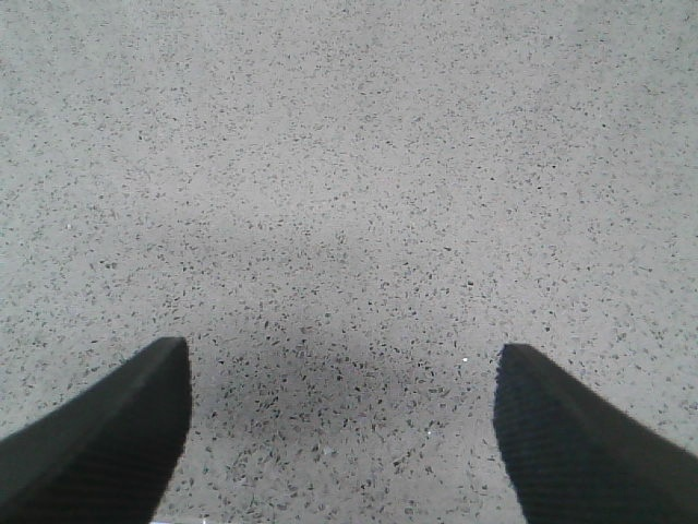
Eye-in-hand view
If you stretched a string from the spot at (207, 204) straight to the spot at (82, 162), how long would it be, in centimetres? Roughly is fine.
about 9 cm

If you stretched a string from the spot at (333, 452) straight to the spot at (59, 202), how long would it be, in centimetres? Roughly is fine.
about 21 cm

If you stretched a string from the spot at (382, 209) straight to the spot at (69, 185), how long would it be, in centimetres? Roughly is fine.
about 19 cm

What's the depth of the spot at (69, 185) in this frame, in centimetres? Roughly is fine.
about 33 cm

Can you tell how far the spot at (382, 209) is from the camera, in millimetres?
about 319 mm

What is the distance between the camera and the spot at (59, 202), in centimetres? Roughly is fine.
about 32 cm

